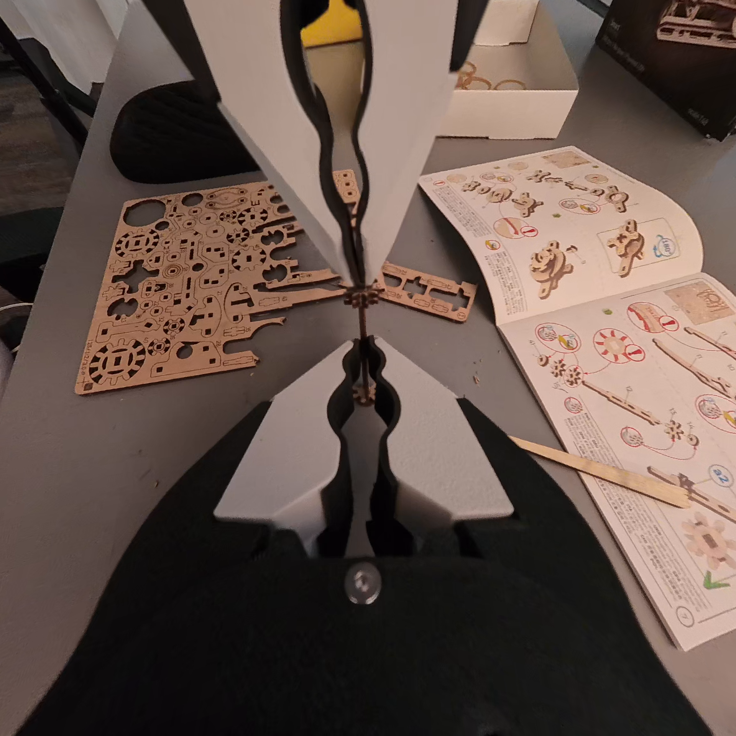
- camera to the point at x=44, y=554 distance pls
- Approx. 138 mm
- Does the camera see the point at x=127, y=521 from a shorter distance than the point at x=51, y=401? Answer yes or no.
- Yes
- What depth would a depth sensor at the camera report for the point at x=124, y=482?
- Approx. 151 mm
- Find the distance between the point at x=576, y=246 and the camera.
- Approx. 190 mm
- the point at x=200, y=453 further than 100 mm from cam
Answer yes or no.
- Yes
